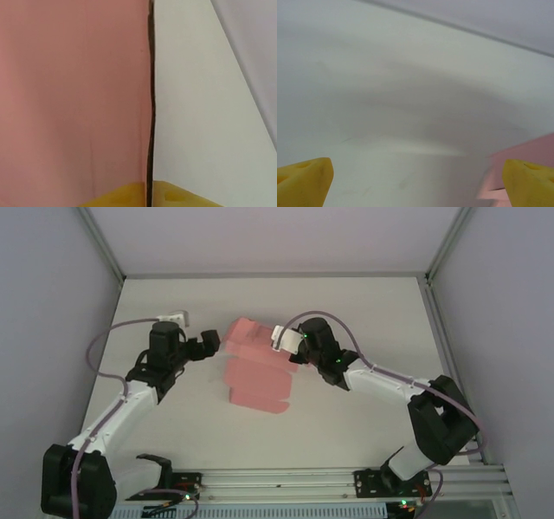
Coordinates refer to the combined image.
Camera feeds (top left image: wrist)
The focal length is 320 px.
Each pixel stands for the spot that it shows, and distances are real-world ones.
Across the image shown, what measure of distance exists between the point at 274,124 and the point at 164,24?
23.1 centimetres

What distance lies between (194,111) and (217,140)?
4.7 cm

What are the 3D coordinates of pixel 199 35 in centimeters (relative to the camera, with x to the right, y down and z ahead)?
(8.0, -9.0, 40.2)

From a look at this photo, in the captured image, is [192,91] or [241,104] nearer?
[192,91]

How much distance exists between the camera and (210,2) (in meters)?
0.438

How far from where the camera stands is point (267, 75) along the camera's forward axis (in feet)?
1.459

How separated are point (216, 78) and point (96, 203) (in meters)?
0.344

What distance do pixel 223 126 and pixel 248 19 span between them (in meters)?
0.167

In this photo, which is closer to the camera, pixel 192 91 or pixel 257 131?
pixel 192 91

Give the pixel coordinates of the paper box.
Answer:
[44,43]

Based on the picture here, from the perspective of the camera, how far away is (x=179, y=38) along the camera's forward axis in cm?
37.2

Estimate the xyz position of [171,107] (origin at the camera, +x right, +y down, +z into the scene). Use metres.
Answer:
(0.034, 0.003, 0.333)

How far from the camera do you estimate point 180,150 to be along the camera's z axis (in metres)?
0.327

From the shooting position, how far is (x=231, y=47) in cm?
46.2

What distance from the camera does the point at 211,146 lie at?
360mm

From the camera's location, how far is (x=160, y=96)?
0.326 meters

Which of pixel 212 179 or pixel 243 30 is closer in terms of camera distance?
pixel 212 179

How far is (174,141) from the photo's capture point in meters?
0.325
